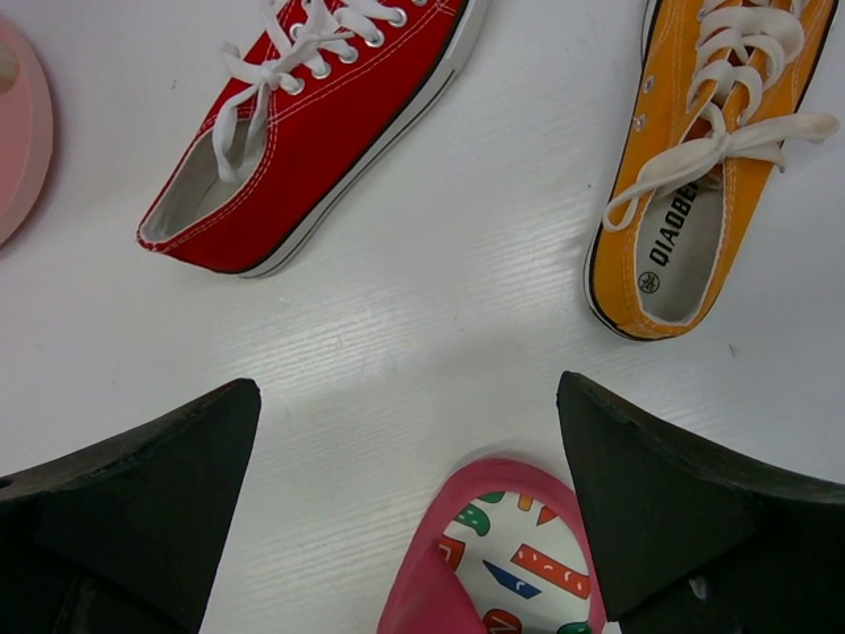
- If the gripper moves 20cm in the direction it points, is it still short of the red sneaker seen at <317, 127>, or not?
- no
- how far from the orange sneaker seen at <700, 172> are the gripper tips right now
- 15.5cm
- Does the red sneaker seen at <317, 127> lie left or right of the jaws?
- left
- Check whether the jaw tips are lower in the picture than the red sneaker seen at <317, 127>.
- yes
